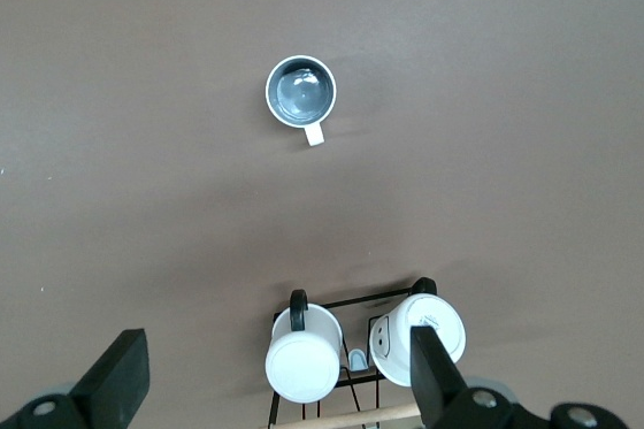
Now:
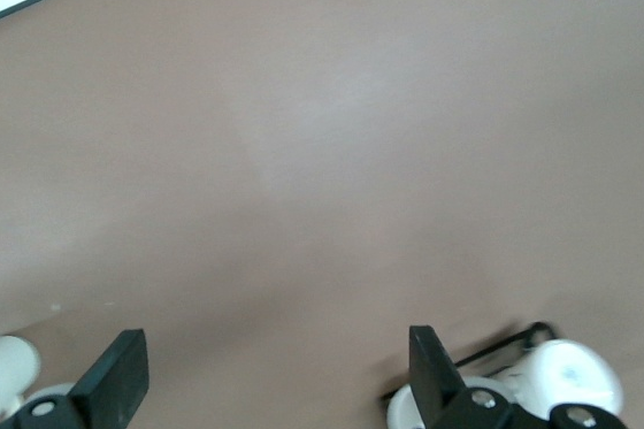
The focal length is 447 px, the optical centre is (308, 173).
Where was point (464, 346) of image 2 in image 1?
[361, 287]
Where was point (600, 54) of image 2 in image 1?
[561, 38]
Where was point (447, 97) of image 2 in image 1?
[397, 50]
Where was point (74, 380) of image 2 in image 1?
[8, 238]
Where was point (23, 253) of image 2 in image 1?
out of view
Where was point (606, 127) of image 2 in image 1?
[547, 112]
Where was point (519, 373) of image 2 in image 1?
[389, 315]
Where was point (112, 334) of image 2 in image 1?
[46, 206]
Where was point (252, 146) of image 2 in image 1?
[200, 60]
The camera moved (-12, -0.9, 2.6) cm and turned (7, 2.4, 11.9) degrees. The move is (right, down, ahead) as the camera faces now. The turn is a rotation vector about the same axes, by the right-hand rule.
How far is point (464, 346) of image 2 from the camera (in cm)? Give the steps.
In image 1: (361, 287)
Lens distortion: small
Without the rotation = (361, 287) rotated by (-7, -2.4, -11.9) degrees = (373, 334)
Shift in x = 373 − 464 = -91 px
Pixels from centre = 373 − 308 = 65 px
Depth = (focal length × move right − pixels from centre × move ahead) / shift = (447 × (-12) − 65 × 2.6) / (-91) = (-5364 − 169) / (-91) = -5533 / (-91) = 60.8 cm
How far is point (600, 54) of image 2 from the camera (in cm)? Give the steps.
In image 1: (561, 38)
Lens distortion: small
Without the rotation = (561, 38) rotated by (-7, -2.4, -11.9) degrees = (503, 53)
Shift in x = 503 − 600 = -97 px
Pixels from centre = 503 − 308 = 195 px
Depth = (focal length × move right − pixels from centre × move ahead) / shift = (447 × (-12) − 195 × 2.6) / (-97) = (-5364 − 507) / (-97) = -5871 / (-97) = 60.5 cm
